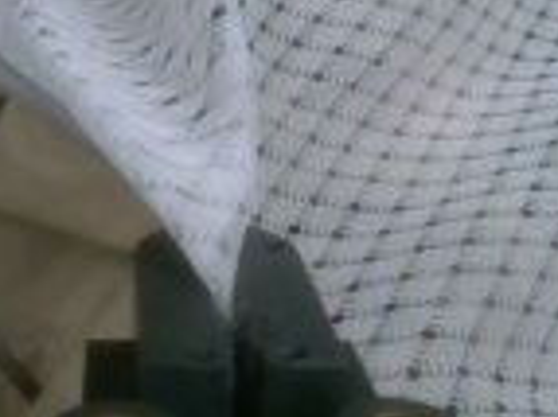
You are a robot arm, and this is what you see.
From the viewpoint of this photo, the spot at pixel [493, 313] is 16.4 cm away.
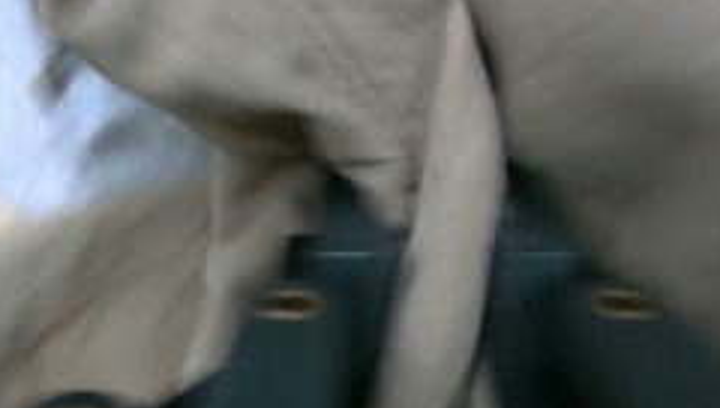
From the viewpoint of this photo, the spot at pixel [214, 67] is 9.9 cm away.
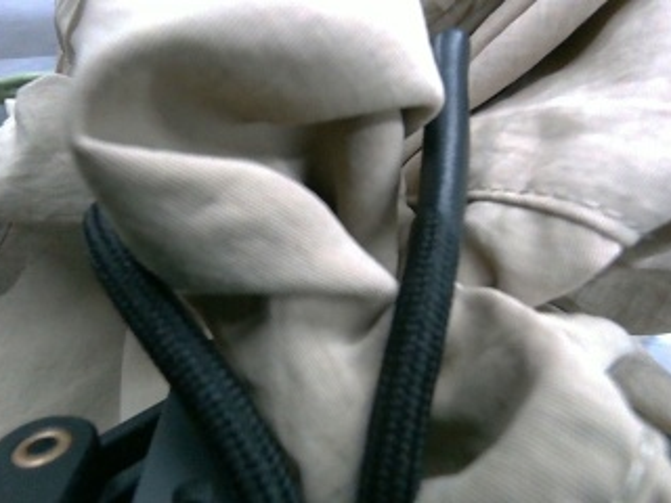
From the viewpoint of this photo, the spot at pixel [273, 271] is 6.7 cm away.
